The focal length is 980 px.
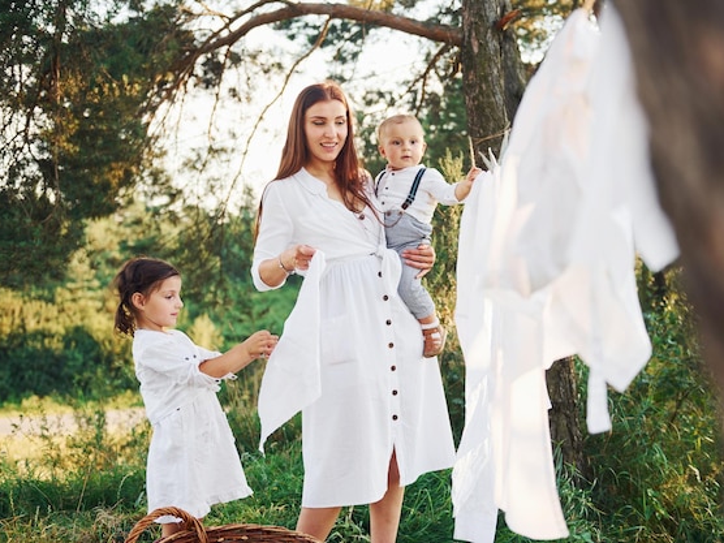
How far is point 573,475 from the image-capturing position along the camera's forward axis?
4.52 meters

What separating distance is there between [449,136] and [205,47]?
6.32ft

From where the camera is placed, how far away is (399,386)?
324cm

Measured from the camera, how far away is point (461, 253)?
8.78 feet

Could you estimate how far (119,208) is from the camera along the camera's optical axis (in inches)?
230

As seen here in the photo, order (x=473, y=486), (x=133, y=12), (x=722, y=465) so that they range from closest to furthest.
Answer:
(x=473, y=486) < (x=722, y=465) < (x=133, y=12)

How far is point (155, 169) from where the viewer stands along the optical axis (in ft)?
18.9

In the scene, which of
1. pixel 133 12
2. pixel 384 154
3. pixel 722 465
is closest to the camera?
pixel 384 154

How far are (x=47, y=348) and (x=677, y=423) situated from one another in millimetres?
9023

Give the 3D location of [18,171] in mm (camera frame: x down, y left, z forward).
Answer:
(-522, 1785, 5128)

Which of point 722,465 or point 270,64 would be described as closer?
point 722,465

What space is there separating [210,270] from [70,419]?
5314 mm

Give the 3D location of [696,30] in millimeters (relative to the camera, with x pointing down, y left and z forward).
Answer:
(-214, -297, 873)

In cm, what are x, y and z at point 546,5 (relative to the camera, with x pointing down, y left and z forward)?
(-195, -135, 721)

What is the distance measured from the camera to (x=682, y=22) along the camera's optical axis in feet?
2.90

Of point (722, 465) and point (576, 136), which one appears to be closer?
point (576, 136)

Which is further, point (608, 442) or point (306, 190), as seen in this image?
point (608, 442)

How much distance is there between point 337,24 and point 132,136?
1.73m

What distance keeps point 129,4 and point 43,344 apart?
24.9ft

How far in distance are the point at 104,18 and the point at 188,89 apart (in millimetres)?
689

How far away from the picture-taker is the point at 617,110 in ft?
4.45

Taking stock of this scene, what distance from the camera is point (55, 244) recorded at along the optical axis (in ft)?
17.5

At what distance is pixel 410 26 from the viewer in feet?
16.9
